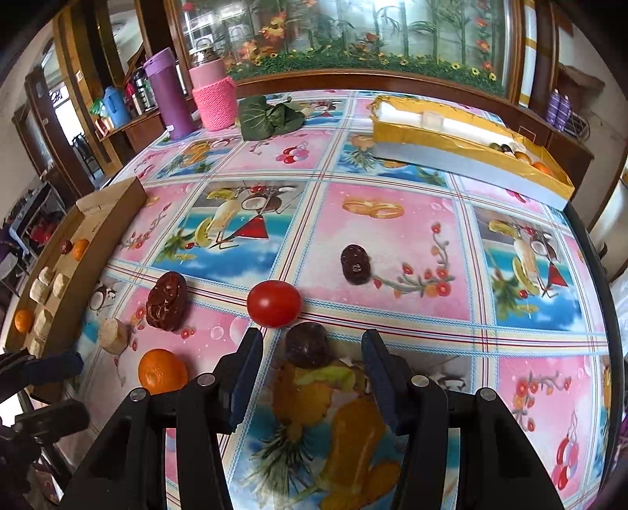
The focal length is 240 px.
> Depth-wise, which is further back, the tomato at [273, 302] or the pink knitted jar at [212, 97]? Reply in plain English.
The pink knitted jar, by depth.
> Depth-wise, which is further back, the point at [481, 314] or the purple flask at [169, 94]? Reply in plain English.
The purple flask at [169, 94], by depth.
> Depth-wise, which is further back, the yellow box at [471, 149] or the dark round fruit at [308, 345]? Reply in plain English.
The yellow box, by depth.
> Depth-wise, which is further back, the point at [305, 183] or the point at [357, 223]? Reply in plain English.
The point at [305, 183], by depth.
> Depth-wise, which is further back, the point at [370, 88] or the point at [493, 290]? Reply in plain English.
The point at [370, 88], by depth.
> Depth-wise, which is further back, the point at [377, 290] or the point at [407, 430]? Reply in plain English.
The point at [377, 290], by depth.
